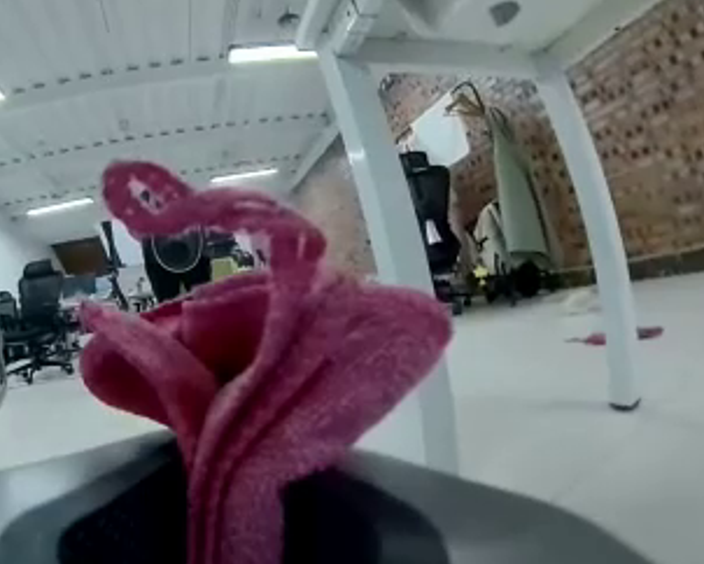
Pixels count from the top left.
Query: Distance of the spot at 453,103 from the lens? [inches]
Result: 93.9in.
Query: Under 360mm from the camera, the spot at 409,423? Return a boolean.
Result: False
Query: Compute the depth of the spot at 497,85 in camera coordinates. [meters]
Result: 2.559m.
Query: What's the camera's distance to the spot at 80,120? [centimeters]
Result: 305.5cm.
